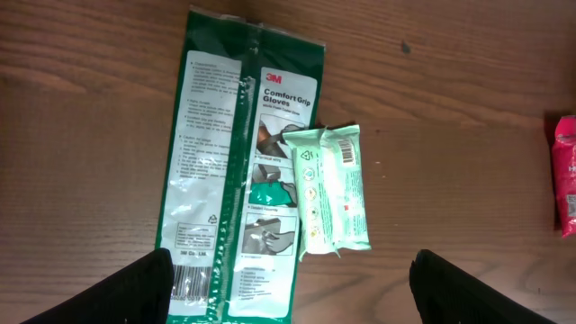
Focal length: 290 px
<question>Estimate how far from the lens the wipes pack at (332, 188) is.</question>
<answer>0.288 meters</answer>
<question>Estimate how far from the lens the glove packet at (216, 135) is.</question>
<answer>0.271 meters</answer>
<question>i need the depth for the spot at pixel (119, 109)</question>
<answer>0.258 meters</answer>
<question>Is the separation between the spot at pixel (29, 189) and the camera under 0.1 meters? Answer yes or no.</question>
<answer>no</answer>
